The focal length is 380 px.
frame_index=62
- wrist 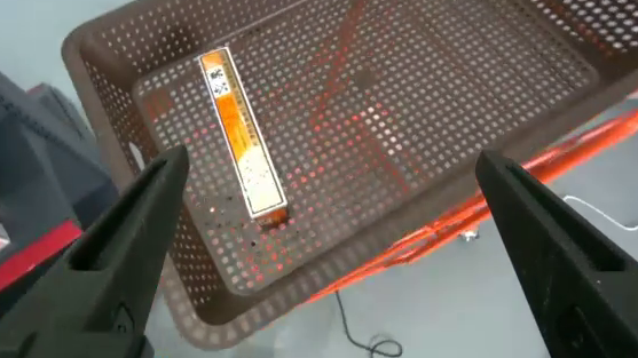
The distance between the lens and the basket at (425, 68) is 17.7 in.
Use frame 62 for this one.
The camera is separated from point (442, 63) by 17.8 in.
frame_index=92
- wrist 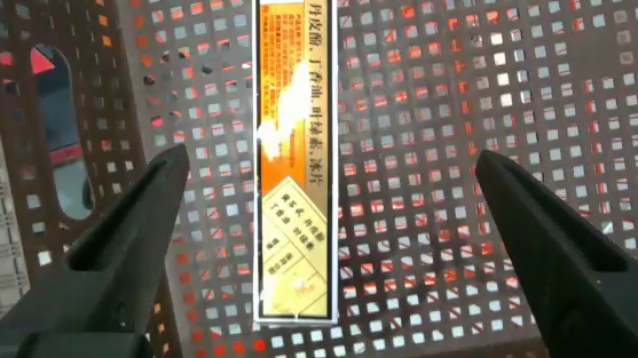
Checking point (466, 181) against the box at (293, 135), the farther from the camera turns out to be point (466, 181).
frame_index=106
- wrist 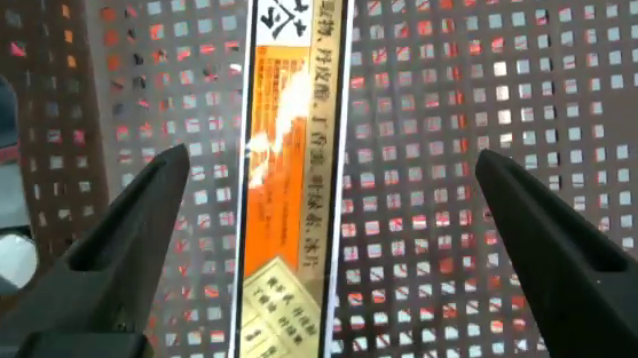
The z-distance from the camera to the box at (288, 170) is 4.8 in.
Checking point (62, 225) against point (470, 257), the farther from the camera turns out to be point (470, 257).
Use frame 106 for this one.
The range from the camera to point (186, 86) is 6.6 in.
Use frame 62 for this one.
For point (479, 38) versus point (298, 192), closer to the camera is point (298, 192).
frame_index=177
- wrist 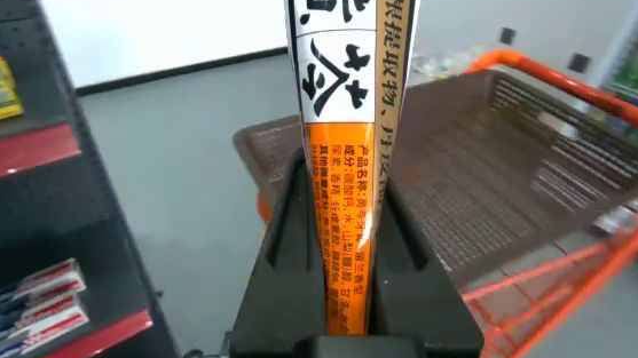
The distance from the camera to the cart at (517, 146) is 25.3 in.
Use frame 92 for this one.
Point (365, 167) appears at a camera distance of 7.9 in.
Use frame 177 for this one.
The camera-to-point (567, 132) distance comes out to 25.6 in.
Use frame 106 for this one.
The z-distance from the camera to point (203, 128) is 6.7 in.
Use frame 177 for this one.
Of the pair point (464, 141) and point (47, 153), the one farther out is point (464, 141).
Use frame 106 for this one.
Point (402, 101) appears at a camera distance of 6.8 in.
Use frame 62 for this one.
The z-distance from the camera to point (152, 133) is 16.5 in.
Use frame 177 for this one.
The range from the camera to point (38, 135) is 18.0 in.
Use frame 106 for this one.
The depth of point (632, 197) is 7.1 in.
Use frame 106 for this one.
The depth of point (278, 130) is 4.8 in.
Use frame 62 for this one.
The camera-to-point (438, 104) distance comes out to 17.1 in.
